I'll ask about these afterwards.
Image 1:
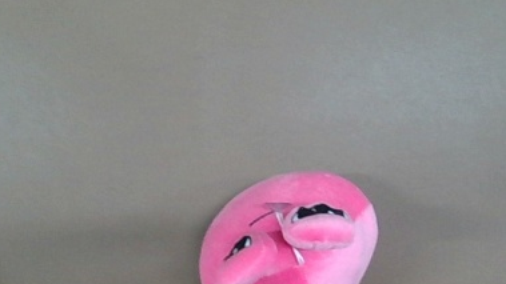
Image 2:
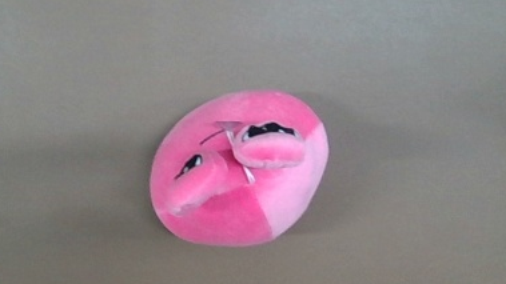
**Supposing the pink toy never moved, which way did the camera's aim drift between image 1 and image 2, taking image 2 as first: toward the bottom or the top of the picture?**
the top

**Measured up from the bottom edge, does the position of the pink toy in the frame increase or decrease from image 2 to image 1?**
decrease

